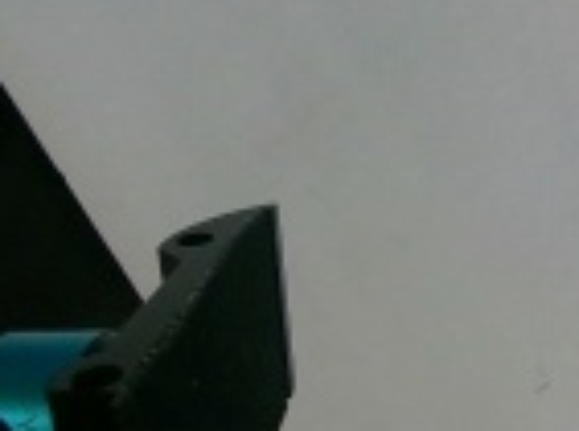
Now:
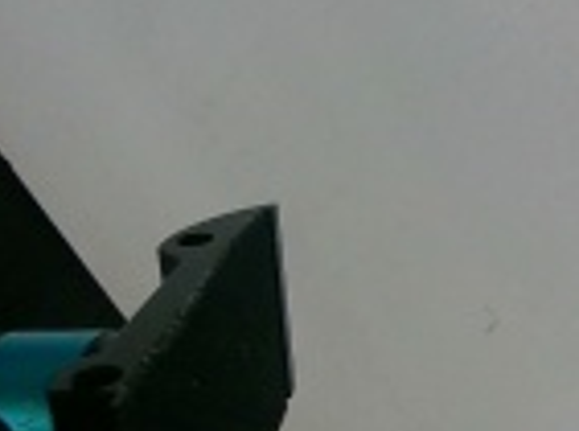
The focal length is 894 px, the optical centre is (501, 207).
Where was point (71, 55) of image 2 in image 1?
[139, 79]
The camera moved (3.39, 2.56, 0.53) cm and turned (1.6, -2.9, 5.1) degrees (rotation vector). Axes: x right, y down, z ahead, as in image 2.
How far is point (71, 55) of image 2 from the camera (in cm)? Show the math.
In image 1: (139, 79)
Lens distortion: small
Without the rotation = (139, 79) rotated by (-1.6, 2.9, -5.1) degrees = (183, 136)
Parallax in x = 183 - 71 = 112 px
Pixels from centre = 183 - 501 = -318 px
Depth = (focal length × move right - pixels from centre × move ahead) / parallax = (894 × 3.39 - (-318) × 0.53) / 112 = (3030.66 - (-168.54)) / 112 = 3199.2 / 112 = 28.6 cm
